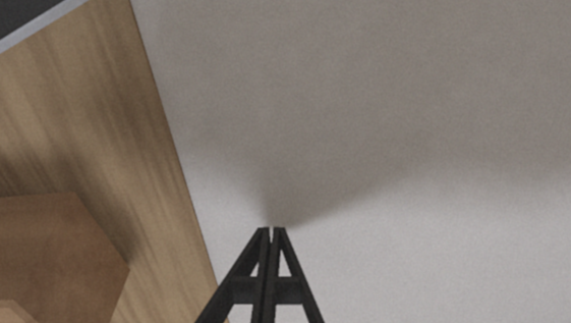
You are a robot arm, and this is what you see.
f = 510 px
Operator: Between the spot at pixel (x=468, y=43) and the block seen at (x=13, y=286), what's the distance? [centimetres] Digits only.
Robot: 10.2
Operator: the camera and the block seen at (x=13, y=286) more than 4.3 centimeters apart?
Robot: yes
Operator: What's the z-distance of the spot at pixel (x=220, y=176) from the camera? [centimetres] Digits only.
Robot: 12.1
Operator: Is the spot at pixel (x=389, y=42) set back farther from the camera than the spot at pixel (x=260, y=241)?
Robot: no
